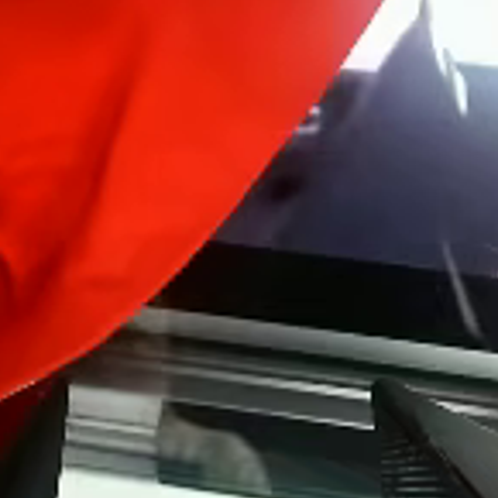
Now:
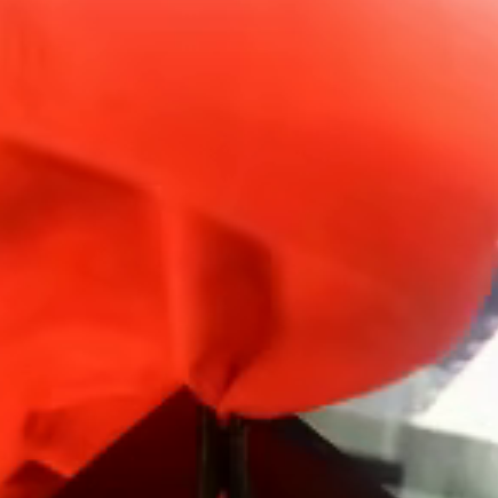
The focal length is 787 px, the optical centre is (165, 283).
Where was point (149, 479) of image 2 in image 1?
on the gripper
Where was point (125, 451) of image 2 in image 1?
on the gripper
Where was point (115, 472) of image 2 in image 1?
on the gripper
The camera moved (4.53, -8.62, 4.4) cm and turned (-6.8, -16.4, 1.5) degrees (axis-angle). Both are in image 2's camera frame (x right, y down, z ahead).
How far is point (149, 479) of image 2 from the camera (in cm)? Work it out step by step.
Match in image 1: it moves with the camera, so can't triangulate
Depth ≈ 11.2 cm
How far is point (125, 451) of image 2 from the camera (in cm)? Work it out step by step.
Match in image 1: it moves with the camera, so can't triangulate
Depth ≈ 12.0 cm
